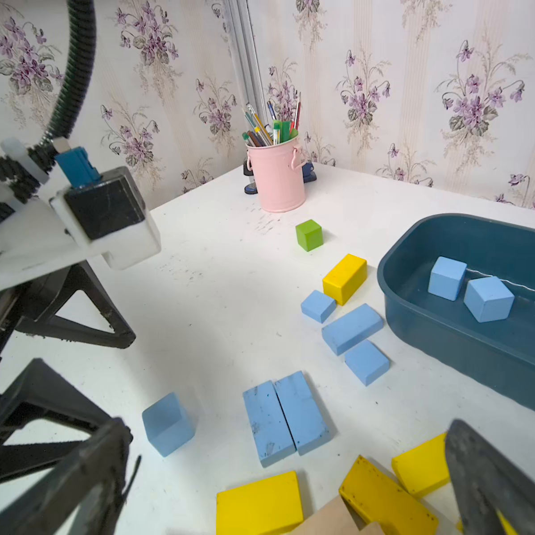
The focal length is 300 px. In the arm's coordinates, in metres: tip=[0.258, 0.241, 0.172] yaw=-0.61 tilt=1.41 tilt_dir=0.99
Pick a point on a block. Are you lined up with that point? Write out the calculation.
Block: pixel (260, 508)
Spot straight below the gripper: below the picture
Gap right in the picture ≈ -0.045 m
Gap up in the picture ≈ 0.031 m
Picture right, in the arm's axes = (cos(yaw), sin(yaw)) = (cos(-0.61), sin(-0.61)) = (0.820, -0.573)
Picture up, in the arm's axes = (-sin(yaw), cos(yaw)) = (0.573, 0.820)
Move = gap right * picture right + gap up * picture up = -0.045 * (0.820, -0.573) + 0.031 * (0.573, 0.820) = (-0.019, 0.051) m
Target = tip + move = (0.258, 0.241) + (-0.019, 0.051) = (0.239, 0.292) m
Length of the move = sqrt((-0.019)^2 + 0.051^2) = 0.054 m
Lined up (within 0.02 m)? 0.054 >= 0.02, so no
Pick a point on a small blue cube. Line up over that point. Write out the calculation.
Small blue cube: pixel (489, 299)
Spot straight below the gripper: below the picture
Gap right in the picture ≈ 0.180 m
Gap up in the picture ≈ 0.182 m
Picture right, in the arm's axes = (cos(yaw), sin(yaw)) = (cos(-0.61), sin(-0.61)) = (0.820, -0.573)
Picture up, in the arm's axes = (-sin(yaw), cos(yaw)) = (0.573, 0.820)
Move = gap right * picture right + gap up * picture up = 0.180 * (0.820, -0.573) + 0.182 * (0.573, 0.820) = (0.252, 0.046) m
Target = tip + move = (0.258, 0.241) + (0.252, 0.046) = (0.510, 0.287) m
Length of the move = sqrt(0.252^2 + 0.046^2) = 0.256 m
Lined up already (within 0.02 m)? 0.256 >= 0.02, so no
